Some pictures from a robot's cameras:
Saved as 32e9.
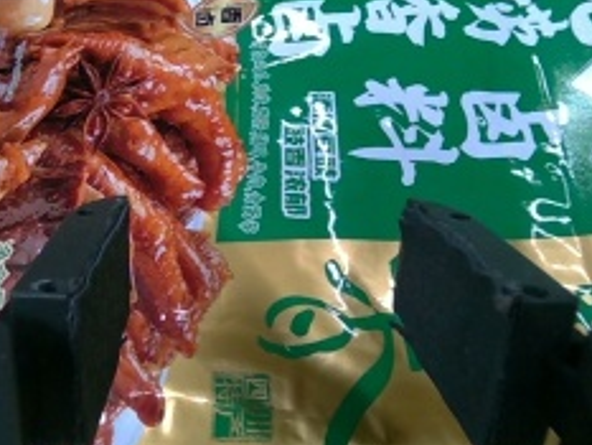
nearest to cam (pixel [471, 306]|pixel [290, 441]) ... pixel [471, 306]
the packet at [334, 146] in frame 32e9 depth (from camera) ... 0.14 m
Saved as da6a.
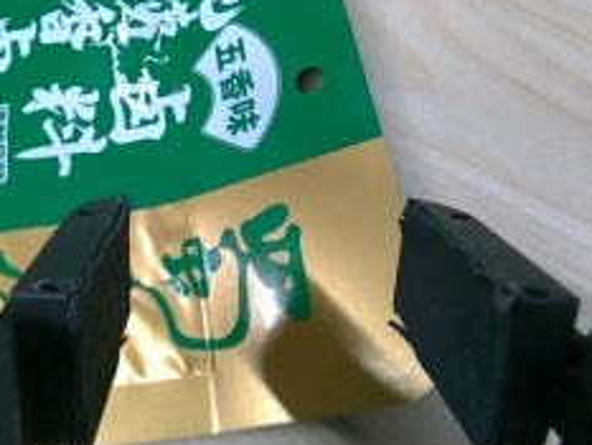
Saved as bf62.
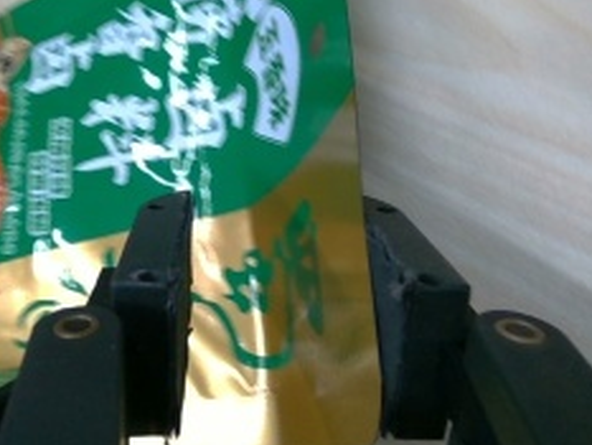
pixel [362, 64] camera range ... 0.15 m
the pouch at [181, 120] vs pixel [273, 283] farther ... the pouch at [181, 120]
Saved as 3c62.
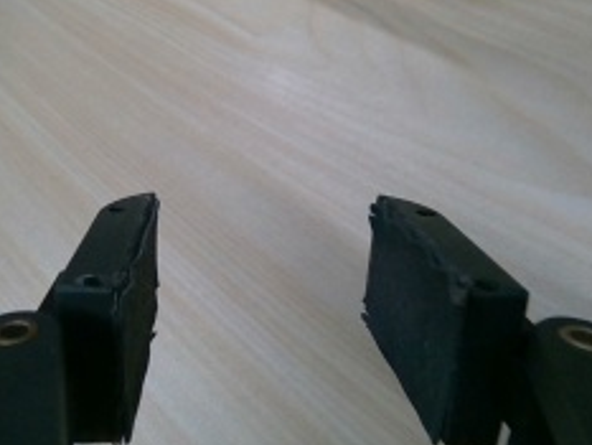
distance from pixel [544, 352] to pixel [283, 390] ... 0.11 m
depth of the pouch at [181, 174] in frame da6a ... 0.15 m
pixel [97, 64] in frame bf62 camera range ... 0.17 m
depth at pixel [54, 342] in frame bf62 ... 0.06 m
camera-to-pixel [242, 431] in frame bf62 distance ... 0.13 m
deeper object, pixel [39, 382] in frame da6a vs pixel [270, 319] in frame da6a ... pixel [270, 319] in frame da6a
